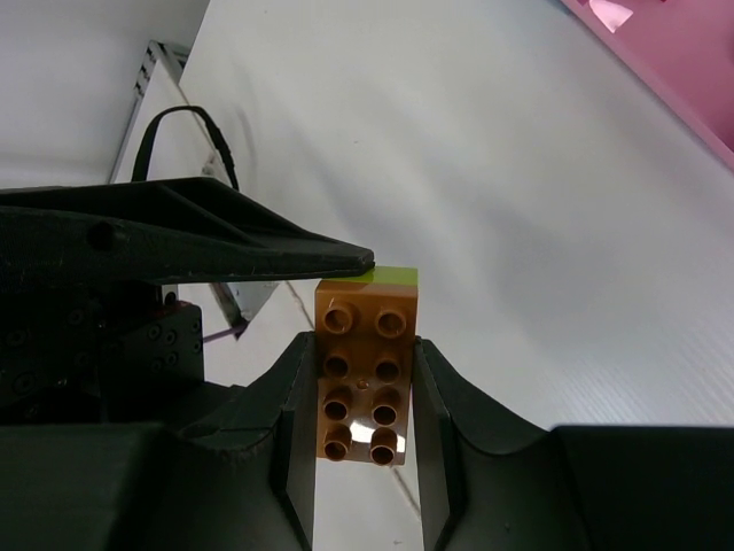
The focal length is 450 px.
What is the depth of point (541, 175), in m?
0.31
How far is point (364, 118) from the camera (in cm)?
41.1
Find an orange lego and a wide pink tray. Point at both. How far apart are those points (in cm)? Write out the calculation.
Orange lego: pixel (365, 315), depth ≈ 13.9 cm
Wide pink tray: pixel (677, 43), depth ≈ 25.4 cm
Offset in the image plane ≈ 22.8 cm
Depth offset = 25.4 − 13.9 = 11.5 cm
Distance = √(offset in the image plane² + depth offset²) = √(22.8² + 11.5²) = 25.5 cm
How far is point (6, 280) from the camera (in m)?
0.11
